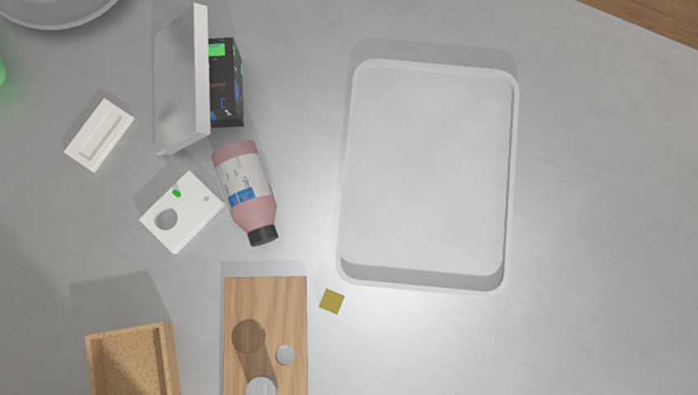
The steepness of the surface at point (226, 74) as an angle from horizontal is 0 degrees.
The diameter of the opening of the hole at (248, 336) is 0.035 meters.
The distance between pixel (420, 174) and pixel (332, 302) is 0.165 meters.
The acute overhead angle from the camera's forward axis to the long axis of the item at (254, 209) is 21 degrees.
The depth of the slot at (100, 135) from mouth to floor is 0.003 meters.
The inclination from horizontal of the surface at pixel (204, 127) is 38 degrees.
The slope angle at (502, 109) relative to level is 0 degrees.
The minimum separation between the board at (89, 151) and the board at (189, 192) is 0.076 meters.
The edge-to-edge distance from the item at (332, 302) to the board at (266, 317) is 0.012 meters.
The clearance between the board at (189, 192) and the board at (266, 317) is 0.056 meters.
